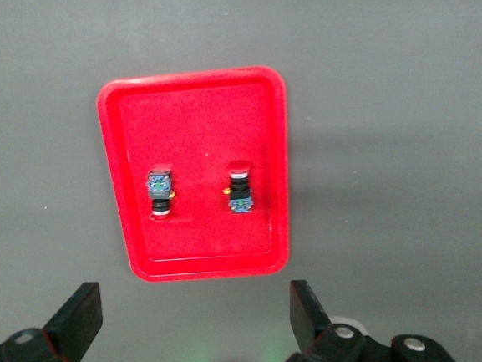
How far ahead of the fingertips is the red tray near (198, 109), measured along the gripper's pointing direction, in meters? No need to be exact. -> 0.33
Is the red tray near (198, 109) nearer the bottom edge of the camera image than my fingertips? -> no
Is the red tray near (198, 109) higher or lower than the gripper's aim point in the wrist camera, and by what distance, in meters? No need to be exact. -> up 0.14
